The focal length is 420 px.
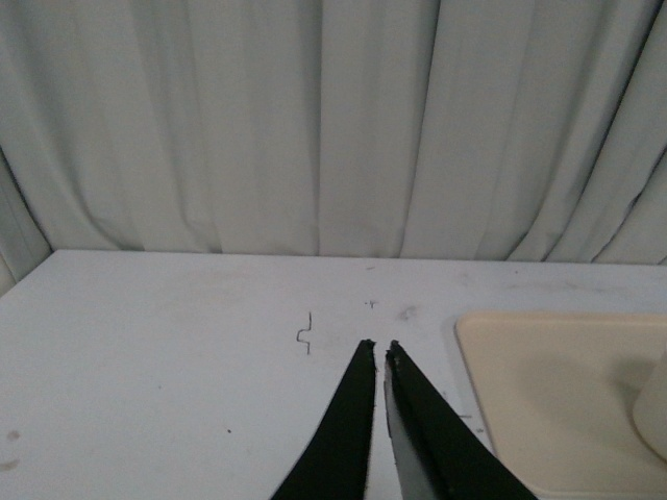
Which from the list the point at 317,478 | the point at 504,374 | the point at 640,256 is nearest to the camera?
the point at 317,478

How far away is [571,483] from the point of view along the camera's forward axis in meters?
0.325

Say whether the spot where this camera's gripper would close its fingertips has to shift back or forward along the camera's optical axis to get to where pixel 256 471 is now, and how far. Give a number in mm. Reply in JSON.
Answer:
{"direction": "forward", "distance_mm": 228}

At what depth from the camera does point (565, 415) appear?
1.254 ft

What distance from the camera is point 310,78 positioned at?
1.498ft

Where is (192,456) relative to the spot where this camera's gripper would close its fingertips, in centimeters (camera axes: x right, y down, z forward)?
(-12.4, 14.3, 23.7)

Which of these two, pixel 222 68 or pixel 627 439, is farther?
pixel 222 68

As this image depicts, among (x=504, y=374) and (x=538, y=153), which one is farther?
(x=538, y=153)

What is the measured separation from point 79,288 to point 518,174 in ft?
1.940

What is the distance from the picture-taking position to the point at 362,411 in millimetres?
74

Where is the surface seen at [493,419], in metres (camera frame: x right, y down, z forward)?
(0.146, 0.149, 0.377)

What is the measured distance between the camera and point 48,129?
494mm

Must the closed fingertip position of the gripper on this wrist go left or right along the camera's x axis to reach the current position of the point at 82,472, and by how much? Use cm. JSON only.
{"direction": "left", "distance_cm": 20.6}

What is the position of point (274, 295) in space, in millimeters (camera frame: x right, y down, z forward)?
(-76, 51, 540)

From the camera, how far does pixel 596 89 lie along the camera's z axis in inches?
18.02

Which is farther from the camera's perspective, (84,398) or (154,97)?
(154,97)

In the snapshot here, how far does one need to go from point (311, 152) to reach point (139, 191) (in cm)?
23.4

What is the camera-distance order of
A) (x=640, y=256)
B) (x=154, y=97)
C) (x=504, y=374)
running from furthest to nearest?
(x=640, y=256), (x=154, y=97), (x=504, y=374)

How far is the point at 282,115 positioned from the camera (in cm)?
47.8

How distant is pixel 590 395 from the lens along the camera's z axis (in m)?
0.402

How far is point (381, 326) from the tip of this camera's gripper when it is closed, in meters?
0.397

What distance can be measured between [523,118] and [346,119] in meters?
0.208

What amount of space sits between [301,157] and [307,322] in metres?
0.200

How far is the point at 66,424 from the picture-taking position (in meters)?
0.363

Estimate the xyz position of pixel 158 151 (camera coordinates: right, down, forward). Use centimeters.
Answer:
(-21.3, -12.8, 50.5)

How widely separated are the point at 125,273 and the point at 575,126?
0.608m

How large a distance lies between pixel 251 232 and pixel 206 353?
198mm
